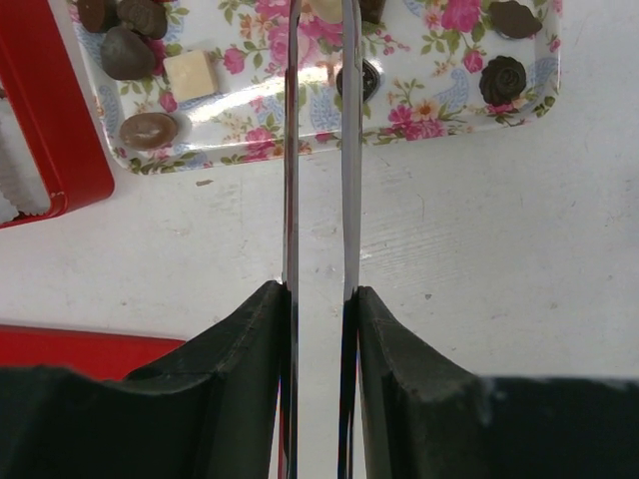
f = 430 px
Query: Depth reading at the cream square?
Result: 26.9cm
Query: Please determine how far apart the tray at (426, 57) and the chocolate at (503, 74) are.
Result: 4.9cm
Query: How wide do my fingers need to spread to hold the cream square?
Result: 2.9cm
